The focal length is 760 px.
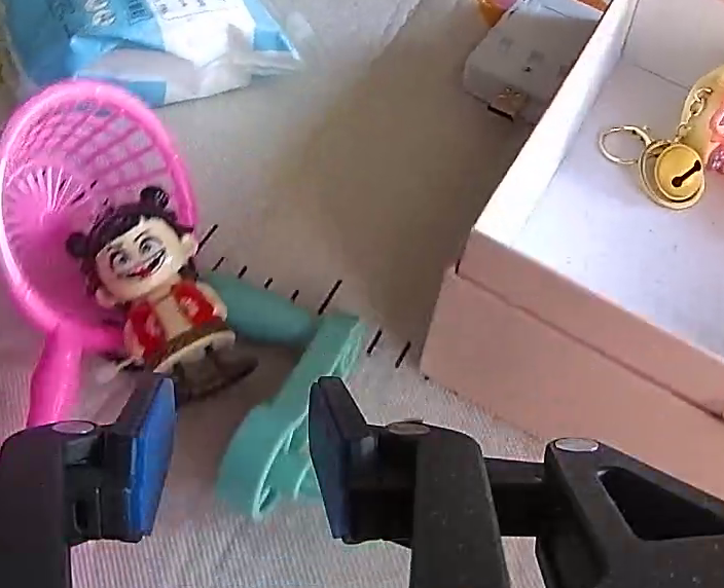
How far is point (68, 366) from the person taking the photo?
0.661ft

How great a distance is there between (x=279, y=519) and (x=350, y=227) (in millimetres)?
108

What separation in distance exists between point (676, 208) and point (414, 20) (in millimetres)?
148

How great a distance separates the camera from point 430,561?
0.070m

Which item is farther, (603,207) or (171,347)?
(603,207)

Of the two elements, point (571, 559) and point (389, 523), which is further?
point (389, 523)

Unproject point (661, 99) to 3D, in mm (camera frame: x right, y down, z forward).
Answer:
(138, -83, 321)

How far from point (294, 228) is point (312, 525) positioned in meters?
0.107

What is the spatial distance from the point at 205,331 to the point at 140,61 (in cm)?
12.5

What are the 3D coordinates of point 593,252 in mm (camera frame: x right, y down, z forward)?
(85, -14, 270)

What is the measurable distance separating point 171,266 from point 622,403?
0.436ft

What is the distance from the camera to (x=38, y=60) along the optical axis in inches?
10.48

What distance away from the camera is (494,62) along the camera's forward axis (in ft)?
1.001

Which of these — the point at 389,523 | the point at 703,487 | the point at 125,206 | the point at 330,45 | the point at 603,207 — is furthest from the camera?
the point at 330,45

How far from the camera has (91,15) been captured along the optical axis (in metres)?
0.264

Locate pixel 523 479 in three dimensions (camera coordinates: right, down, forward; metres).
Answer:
(0.021, 0.024, 0.094)

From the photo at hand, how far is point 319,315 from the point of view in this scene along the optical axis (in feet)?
0.777

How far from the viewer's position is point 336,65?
0.320 meters

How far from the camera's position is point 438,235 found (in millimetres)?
270

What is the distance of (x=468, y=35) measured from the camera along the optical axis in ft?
1.110

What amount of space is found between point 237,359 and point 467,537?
0.503 feet

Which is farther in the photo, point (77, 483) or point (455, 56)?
point (455, 56)

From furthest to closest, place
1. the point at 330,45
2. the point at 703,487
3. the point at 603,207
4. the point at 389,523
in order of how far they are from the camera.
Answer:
the point at 330,45, the point at 603,207, the point at 703,487, the point at 389,523
